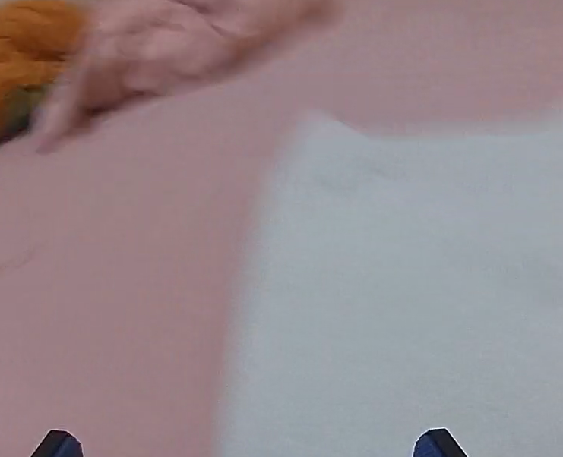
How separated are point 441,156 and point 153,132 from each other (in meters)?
0.31

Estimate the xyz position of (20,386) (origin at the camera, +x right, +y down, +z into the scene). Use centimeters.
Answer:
(-14.9, 8.6, 22.5)

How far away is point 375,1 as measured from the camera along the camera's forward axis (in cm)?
59.4

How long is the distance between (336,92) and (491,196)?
209 mm

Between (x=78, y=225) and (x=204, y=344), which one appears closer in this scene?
(x=204, y=344)

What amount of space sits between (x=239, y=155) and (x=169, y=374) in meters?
0.19

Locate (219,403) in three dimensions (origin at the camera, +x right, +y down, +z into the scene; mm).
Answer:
(-25, 72, 181)

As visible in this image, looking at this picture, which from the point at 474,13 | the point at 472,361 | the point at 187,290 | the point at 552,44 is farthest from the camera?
the point at 474,13

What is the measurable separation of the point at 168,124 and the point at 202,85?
9.3 centimetres

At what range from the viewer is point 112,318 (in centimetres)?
24.7

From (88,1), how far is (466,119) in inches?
28.54

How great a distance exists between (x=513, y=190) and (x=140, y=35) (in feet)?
1.66

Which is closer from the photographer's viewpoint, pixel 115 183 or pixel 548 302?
pixel 548 302

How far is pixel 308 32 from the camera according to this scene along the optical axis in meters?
0.56

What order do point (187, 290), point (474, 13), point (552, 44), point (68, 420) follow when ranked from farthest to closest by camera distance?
point (474, 13) → point (552, 44) → point (187, 290) → point (68, 420)

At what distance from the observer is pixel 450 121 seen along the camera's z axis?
0.30 m

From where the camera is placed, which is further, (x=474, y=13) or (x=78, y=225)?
(x=474, y=13)

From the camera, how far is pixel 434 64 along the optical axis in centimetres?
37.6

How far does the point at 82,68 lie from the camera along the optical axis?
0.54 metres

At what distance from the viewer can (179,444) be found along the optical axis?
16.9 cm

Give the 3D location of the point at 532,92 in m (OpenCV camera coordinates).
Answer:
(0.182, -0.105, 0.296)

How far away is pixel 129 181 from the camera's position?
1.255 feet

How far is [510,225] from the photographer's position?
0.19m
